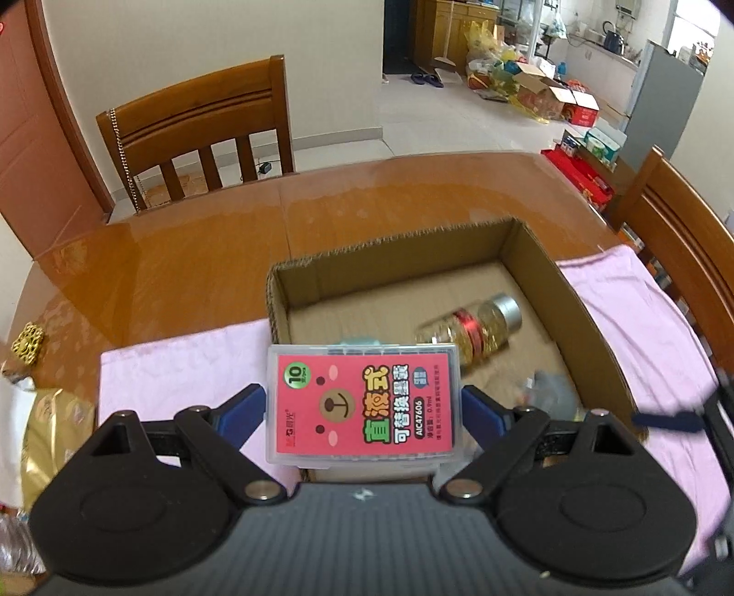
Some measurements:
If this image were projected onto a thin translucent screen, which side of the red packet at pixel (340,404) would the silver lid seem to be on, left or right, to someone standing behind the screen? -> left
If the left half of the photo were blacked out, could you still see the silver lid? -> yes
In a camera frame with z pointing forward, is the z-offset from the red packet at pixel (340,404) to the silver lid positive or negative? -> positive
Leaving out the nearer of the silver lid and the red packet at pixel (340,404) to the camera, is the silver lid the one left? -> yes
